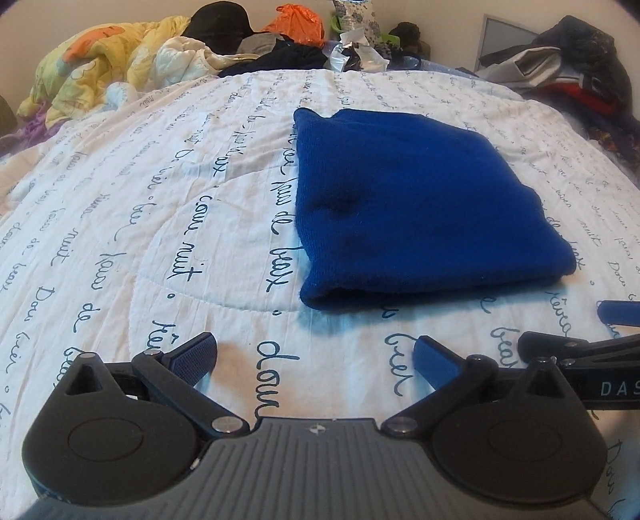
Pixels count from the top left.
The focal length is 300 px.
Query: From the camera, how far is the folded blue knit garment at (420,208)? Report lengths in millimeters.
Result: 194
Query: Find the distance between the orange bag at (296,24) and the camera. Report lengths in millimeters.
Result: 1135
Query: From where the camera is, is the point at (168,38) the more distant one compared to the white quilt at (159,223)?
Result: Yes.
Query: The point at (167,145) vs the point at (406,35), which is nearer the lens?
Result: point at (167,145)
